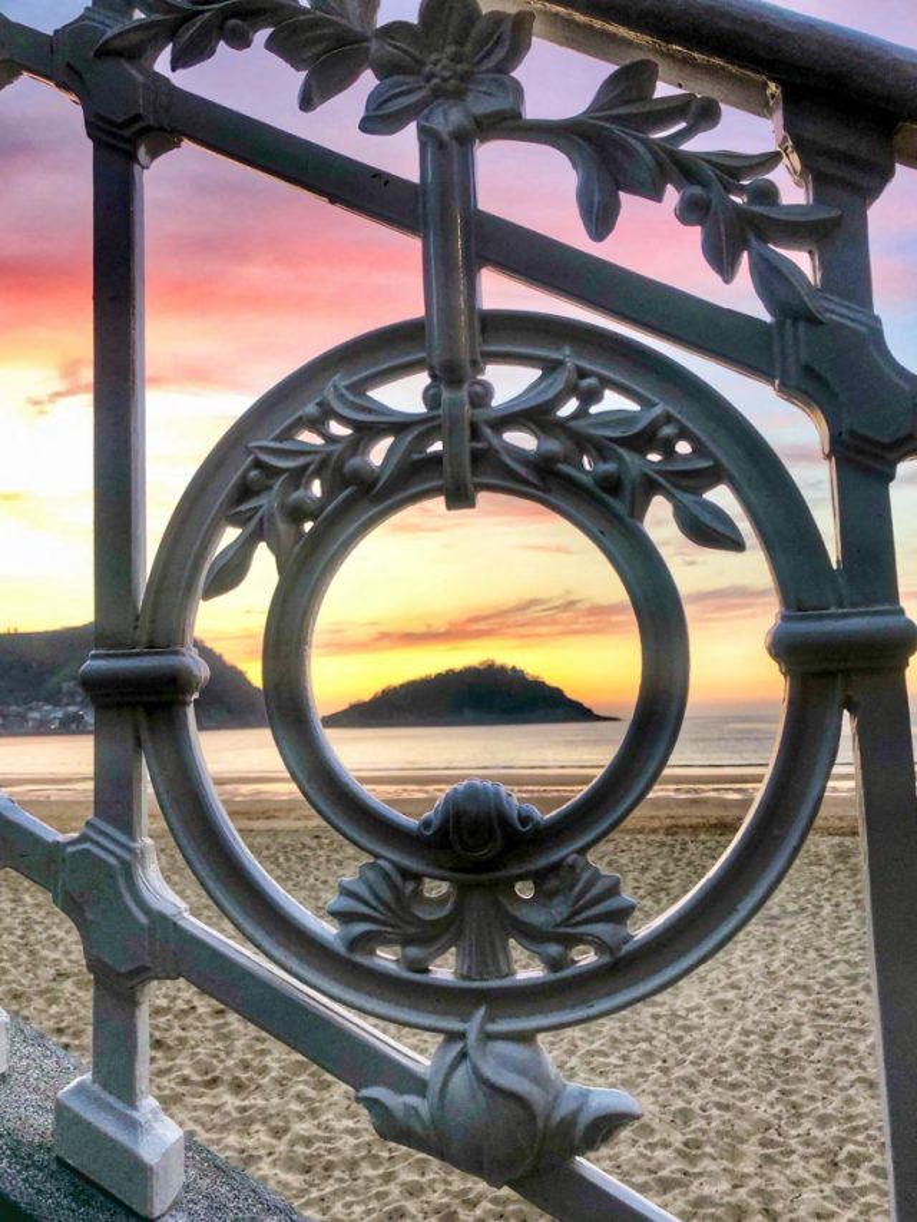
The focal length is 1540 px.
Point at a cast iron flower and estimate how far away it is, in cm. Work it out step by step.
Pixel: (497, 1108)
Endpoints: (357, 1099), (638, 1116)
Size in the image = sqrt((638 - 357)**2 + (1116 - 1099)**2) = 282 px
Real size ~ 17.8 cm
Depth = focal length * real size / size in the image = 1540 * 17.8 / 282 = 97.2 cm
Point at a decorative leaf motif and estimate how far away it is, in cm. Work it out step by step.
Pixel: (483, 907)
Endpoints: (337, 896), (632, 901)
Size in the image = sqrt((632 - 337)**2 + (901 - 896)**2) = 295 px
Real size ~ 19.1 cm
Depth = focal length * real size / size in the image = 1540 * 19.1 / 295 = 99.7 cm
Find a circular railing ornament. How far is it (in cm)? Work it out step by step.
Pixel: (485, 807)
Endpoints: (462, 1030), (519, 320)
Size in the image = sqrt((519 - 462)**2 + (1030 - 320)**2) = 712 px
Real size ~ 46.4 cm
Depth = focal length * real size / size in the image = 1540 * 46.4 / 712 = 100.4 cm
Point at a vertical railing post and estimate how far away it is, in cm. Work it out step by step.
Pixel: (116, 1080)
Endpoints: (116, 143), (125, 1201)
Size in the image = sqrt((125 - 116)**2 + (1201 - 143)**2) = 1058 px
Real size ~ 73.1 cm
Depth = focal length * real size / size in the image = 1540 * 73.1 / 1058 = 106.4 cm
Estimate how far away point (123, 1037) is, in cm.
105.1
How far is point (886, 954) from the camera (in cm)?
95.5
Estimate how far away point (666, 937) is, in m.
0.977
